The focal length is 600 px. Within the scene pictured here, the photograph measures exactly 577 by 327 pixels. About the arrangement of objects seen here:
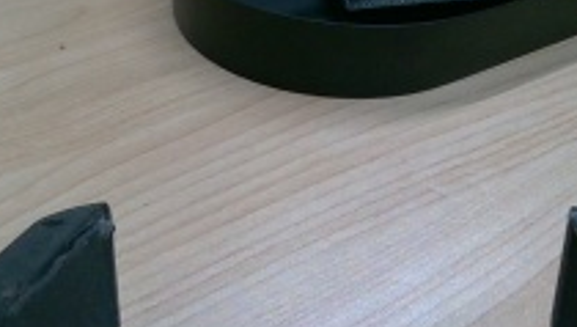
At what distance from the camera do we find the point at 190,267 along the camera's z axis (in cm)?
16.8

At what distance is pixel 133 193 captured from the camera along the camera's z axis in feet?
0.621

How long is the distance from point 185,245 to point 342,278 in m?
0.047

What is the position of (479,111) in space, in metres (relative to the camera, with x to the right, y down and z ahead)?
(0.073, -0.020, 0.231)

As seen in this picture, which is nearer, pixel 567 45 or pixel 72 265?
pixel 72 265

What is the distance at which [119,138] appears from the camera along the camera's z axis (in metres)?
0.209

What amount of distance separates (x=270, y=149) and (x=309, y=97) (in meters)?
0.034

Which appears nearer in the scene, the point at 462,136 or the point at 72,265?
the point at 72,265

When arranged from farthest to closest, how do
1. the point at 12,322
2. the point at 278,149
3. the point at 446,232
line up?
the point at 278,149
the point at 446,232
the point at 12,322

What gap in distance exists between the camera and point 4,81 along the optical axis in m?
0.230

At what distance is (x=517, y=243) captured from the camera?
182 mm

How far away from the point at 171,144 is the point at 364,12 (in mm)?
103

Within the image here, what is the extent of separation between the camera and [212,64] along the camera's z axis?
9.69 inches

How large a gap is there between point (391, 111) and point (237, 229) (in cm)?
8.3

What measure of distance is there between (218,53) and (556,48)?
0.487ft

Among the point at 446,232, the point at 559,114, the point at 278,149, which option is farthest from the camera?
the point at 559,114

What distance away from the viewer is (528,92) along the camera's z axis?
0.243 metres

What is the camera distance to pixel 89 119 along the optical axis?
21.5 cm

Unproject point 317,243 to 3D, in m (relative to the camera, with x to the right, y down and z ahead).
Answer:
(0.009, 0.024, 0.178)

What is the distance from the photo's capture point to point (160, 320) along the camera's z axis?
155mm

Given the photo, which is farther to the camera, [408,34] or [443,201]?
[408,34]

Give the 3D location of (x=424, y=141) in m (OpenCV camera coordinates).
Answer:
(0.049, -0.008, 0.216)

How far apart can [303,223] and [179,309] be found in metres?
0.047
